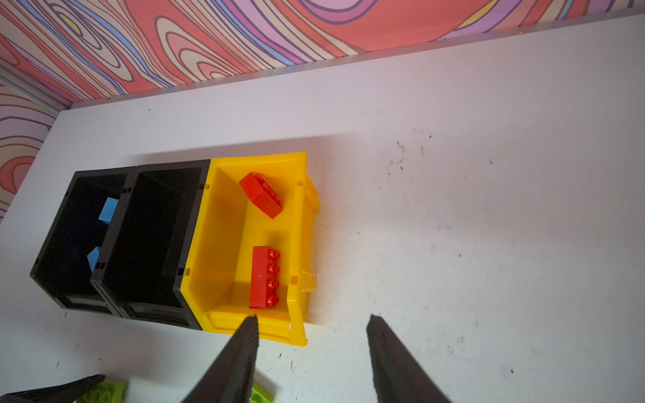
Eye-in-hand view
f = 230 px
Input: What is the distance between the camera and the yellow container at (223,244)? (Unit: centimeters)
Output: I'd estimate 27.4 cm.
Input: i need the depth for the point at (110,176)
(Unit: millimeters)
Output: Looks like 321 mm.
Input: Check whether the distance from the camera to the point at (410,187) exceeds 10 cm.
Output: yes
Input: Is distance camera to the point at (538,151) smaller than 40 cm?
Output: yes
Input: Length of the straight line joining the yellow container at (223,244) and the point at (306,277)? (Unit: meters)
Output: Straight line: 0.116 m.
